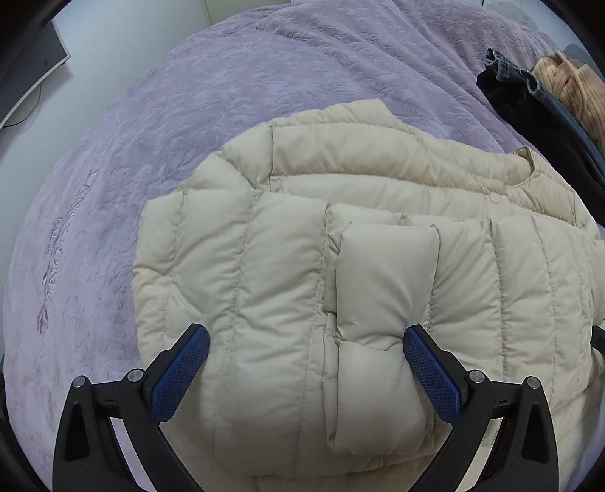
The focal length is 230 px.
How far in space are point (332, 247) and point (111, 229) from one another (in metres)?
0.200

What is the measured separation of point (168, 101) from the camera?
266 mm

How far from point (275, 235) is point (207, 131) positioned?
0.585ft

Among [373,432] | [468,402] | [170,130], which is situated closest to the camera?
[468,402]

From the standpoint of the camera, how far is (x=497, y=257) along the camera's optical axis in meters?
0.093

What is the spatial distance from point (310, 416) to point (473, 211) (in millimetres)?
151

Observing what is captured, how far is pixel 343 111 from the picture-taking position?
0.143 meters

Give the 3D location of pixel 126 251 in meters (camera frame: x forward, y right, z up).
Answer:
(0.149, -0.145, 0.004)

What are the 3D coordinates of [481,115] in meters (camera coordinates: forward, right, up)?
(0.198, 0.236, 0.187)

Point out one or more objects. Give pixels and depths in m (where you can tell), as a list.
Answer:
- purple bedspread (189,114): 0.229 m
- dark monitor (30,72)
- cream quilted puffer jacket (264,265): 0.104 m

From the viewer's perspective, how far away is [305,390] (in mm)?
86

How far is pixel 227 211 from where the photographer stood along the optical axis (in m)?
0.111

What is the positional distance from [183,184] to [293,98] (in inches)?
6.83

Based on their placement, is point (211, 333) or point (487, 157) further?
point (487, 157)

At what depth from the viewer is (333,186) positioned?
0.430 feet

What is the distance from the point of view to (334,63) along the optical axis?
0.911 ft

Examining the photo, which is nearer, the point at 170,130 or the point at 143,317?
the point at 143,317

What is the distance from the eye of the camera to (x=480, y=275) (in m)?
0.092
